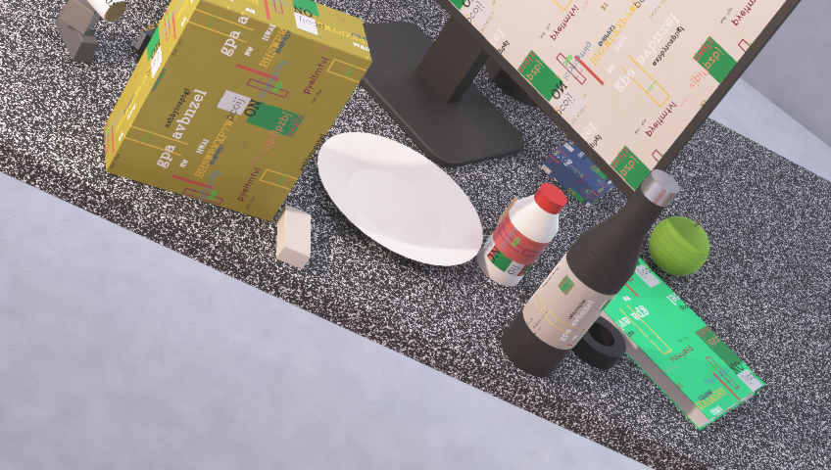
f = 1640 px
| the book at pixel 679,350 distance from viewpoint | 1.7 m |
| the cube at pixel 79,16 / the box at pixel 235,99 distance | 0.2 m |
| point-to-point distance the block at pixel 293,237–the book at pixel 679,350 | 0.4 m |
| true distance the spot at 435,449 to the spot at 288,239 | 1.2 m |
